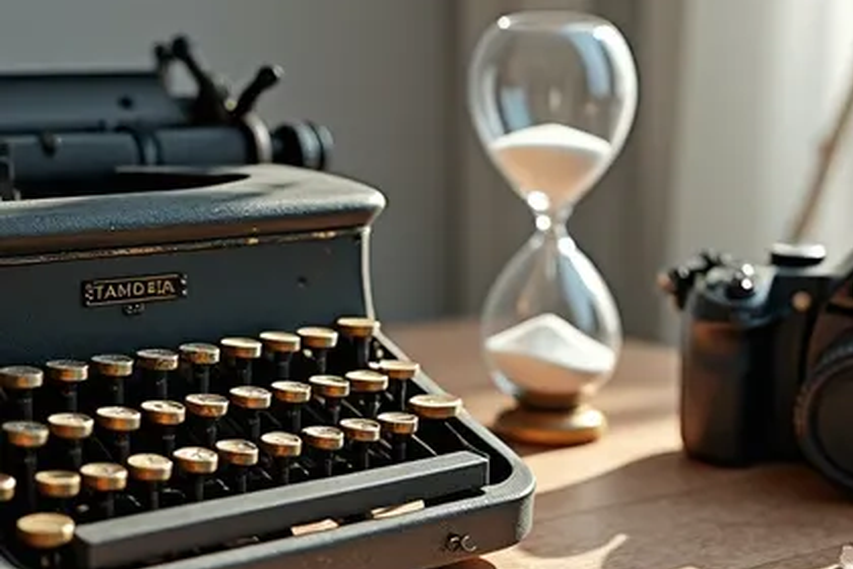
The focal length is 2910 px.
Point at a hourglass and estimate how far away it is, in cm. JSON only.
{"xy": [551, 167], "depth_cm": 91.7}
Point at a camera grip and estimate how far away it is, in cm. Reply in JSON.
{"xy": [722, 391], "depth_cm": 88.7}
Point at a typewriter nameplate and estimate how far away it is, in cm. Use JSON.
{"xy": [133, 289], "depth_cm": 78.6}
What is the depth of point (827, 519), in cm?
84.1
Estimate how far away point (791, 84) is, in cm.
112.1
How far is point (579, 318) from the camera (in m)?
0.939
